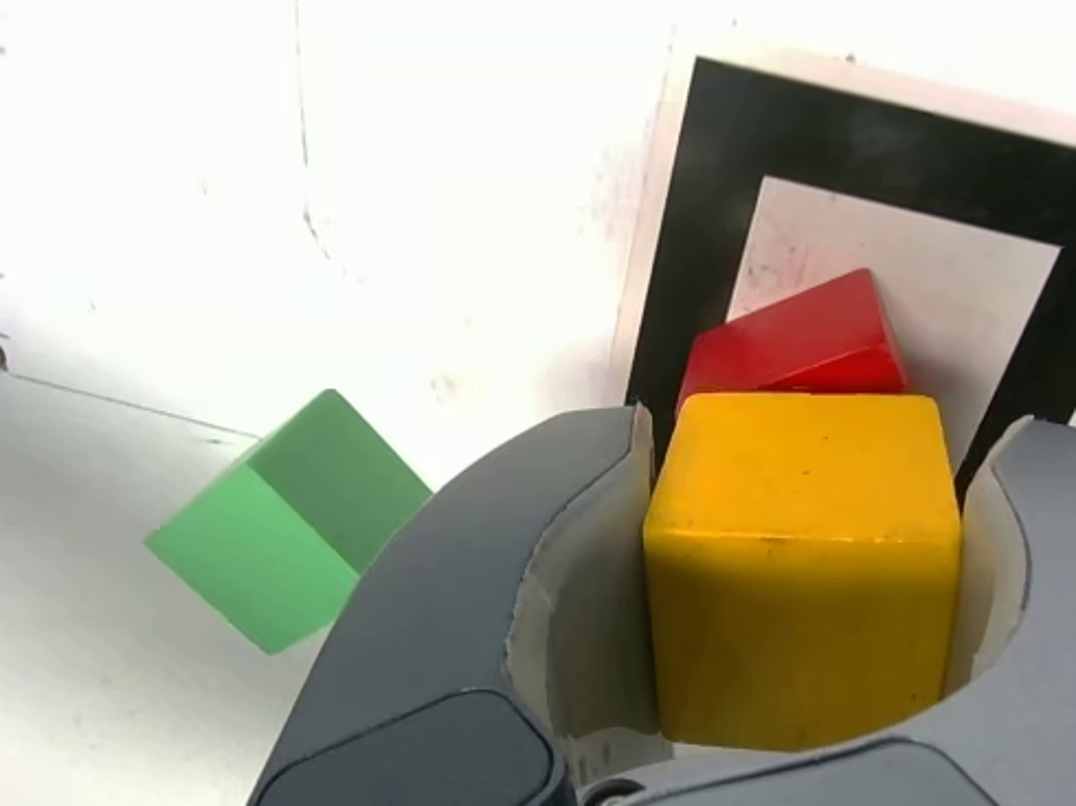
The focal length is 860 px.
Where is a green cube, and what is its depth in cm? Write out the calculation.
Position in the image: (284, 532)
Edge pixels: (213, 605), (385, 442)
Span in the image = sqrt((385 - 213)^2 + (605 - 442)^2) = 237 px
Actual span: about 5.5 cm
Depth = focal length * actual span / span in the image = 860 * 5.5 / 237 = 20.0 cm
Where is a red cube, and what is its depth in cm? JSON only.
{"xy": [824, 339], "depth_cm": 15.8}
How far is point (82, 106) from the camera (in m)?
0.18
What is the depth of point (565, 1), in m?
0.16
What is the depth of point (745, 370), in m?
0.16
